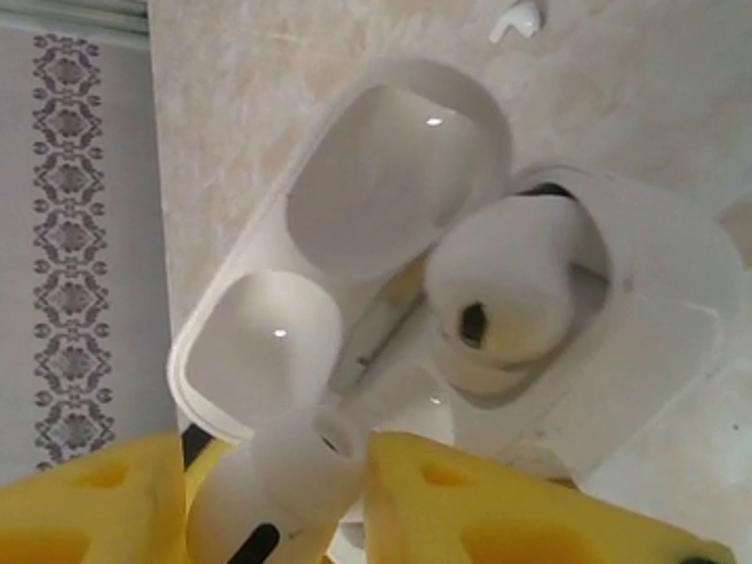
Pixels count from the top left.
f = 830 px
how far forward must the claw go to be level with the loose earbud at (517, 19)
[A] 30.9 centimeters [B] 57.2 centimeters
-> A
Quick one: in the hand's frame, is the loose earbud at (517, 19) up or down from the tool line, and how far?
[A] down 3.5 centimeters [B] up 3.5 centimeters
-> A
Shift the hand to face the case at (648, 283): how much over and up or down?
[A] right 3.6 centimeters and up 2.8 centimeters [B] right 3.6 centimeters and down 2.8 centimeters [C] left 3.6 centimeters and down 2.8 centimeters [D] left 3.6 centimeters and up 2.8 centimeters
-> A
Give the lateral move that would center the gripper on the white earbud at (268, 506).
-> Left 0.1 centimeters
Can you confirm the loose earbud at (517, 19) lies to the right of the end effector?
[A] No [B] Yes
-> B
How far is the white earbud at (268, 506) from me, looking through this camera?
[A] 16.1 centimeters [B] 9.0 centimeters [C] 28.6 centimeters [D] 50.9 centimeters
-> B
